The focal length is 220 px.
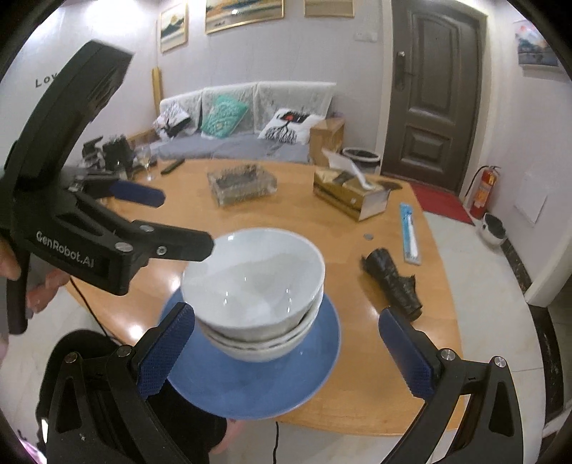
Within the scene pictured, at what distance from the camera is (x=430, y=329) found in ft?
0.807

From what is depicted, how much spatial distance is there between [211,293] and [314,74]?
1.909 m

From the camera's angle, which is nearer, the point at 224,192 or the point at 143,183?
the point at 224,192

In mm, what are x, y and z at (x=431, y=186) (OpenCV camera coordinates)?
(1498, -581, 1838)

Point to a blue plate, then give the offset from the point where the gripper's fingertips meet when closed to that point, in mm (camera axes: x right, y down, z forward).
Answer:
(250, 385), offset (-38, 111, 63)

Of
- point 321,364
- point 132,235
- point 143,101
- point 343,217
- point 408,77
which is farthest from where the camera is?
point 143,101

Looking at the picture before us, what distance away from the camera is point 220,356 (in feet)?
0.719

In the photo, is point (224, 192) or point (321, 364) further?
point (224, 192)

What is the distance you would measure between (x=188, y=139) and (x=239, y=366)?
205.0 centimetres

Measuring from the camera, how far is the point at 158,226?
10.0cm

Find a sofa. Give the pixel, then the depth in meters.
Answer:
(243,135), 1.629 meters

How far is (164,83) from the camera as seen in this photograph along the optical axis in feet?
5.761

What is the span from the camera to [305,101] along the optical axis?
147.4 cm

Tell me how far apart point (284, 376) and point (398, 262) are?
27.6cm

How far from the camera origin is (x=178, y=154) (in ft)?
4.610

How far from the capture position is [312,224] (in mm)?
444

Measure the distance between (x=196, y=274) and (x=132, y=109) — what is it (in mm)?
2595

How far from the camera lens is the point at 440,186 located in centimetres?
179.7

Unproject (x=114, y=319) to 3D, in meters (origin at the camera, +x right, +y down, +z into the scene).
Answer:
(-0.265, 0.119, 0.250)
